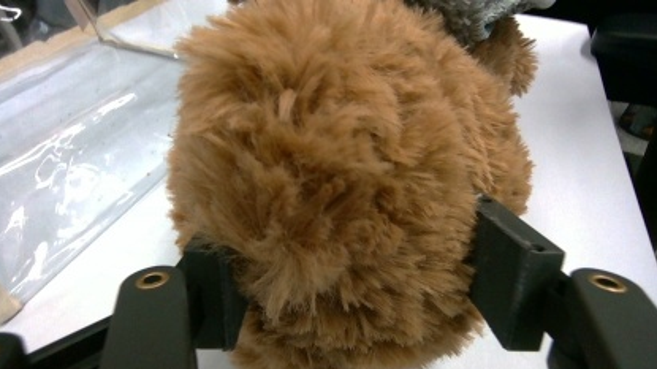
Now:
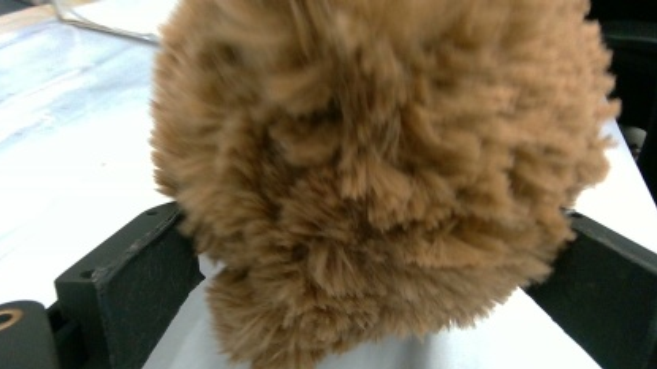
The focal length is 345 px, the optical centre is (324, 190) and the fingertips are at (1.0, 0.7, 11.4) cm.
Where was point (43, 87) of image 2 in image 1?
[94, 107]
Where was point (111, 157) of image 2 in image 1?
[154, 168]
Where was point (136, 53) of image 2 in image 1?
[169, 70]
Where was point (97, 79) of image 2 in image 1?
[136, 97]
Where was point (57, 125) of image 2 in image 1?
[109, 141]
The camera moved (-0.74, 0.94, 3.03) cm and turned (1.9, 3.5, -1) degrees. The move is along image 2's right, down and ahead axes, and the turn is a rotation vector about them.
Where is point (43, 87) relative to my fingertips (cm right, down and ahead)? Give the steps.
Same point in image 1: (94, 107)
Lens distortion: small
Corrected for the turn = (94, 107) rotated by (-1.9, -3.5, 1) degrees = (66, 111)
Parallax in y = 111 − 87 = 24 px
Pixels from centre = 111 − 190 = -79 px
Depth = (focal length × move down − pixels from centre × move ahead) ÷ parallax = (345 × 0.94 − (-79) × 3.03) ÷ 24 = (324.3 − (-239.37)) ÷ 24 = 563.67 ÷ 24 = 23.5 cm
Right of the camera ≈ -19.4 cm
Down from the camera ≈ -7.1 cm
From the fingertips = (right, down, depth) − fingertips = (-19.4, -7.1, 23.5) − (1.0, 0.7, 11.4) = (-20.4, -7.8, 12.1) cm
Between the fingers? no
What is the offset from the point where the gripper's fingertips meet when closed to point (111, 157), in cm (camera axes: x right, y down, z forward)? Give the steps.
Same point in image 1: (154, 168)
Lens distortion: small
Corrected for the turn = (154, 168) rotated by (-1.9, -3.5, 1) degrees = (128, 176)
Parallax in y = 176 − 157 = 19 px
Pixels from centre = 176 − 190 = -14 px
Depth = (focal length × move down − pixels from centre × move ahead) ÷ parallax = (345 × 0.94 − (-14) × 3.03) ÷ 19 = (324.3 − (-42.42)) ÷ 19 = 366.72 ÷ 19 = 19.3 cm
Right of the camera = (x − centre x) × depth ÷ focal length = (111 − 324) × 19.3 ÷ 345 = -11.9 cm
Down from the camera = (y − centre y) × depth ÷ focal length = (157 − 190) × 19.3 ÷ 345 = -1.8 cm
From the fingertips = (right, down, depth) − fingertips = (-11.9, -1.8, 19.3) − (1.0, 0.7, 11.4) = (-12.9, -2.5, 7.9) cm
Between the fingers? no
